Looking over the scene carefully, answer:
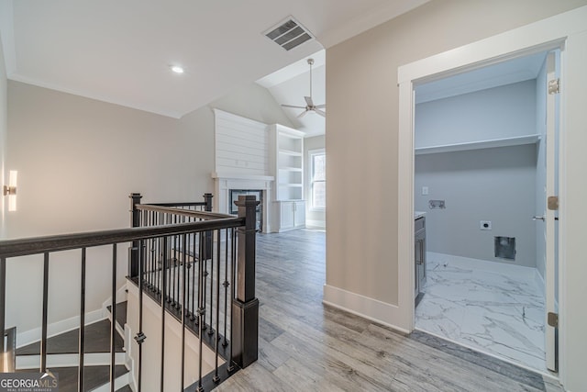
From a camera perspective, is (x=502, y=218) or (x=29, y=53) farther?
(x=502, y=218)

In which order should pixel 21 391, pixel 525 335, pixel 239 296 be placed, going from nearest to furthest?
pixel 21 391 → pixel 239 296 → pixel 525 335

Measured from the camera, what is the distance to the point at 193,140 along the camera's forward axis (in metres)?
4.68

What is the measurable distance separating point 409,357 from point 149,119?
4.78 m

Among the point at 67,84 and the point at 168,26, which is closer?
the point at 168,26

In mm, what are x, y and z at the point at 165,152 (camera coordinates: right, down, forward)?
(-2359, -795, 4242)

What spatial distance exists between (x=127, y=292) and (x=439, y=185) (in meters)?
4.76

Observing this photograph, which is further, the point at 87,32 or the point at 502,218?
the point at 502,218

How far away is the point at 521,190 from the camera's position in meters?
3.06

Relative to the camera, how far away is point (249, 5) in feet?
6.16

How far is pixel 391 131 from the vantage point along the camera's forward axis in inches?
74.4

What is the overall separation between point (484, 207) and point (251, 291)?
3558 millimetres

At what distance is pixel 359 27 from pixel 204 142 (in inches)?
148

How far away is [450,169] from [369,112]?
7.88ft

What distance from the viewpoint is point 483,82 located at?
3.15 m

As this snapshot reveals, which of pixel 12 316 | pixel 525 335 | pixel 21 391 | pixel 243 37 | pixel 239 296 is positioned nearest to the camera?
pixel 21 391

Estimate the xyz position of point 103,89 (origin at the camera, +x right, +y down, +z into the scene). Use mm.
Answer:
(-2687, -1502, 3248)

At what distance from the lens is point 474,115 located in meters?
3.37

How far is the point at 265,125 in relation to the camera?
6242 mm

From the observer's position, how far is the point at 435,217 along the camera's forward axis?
3.72 m

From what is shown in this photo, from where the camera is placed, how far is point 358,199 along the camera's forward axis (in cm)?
210

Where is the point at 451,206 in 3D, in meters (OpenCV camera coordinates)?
(2.46, 0.16, 3.58)

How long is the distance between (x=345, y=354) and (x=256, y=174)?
4.91 meters
